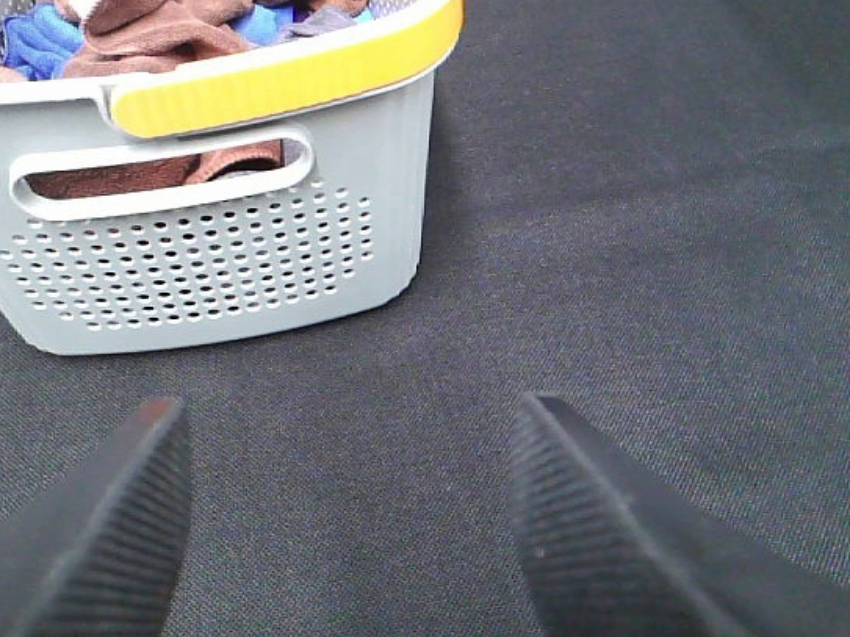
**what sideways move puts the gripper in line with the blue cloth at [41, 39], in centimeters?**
left by 18.2 centimeters

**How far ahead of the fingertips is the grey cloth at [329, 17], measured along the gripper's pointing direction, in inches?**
17.2 inches

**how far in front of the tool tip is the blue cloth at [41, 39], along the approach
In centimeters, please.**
39.6 centimeters

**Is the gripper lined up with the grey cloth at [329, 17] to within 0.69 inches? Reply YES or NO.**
NO

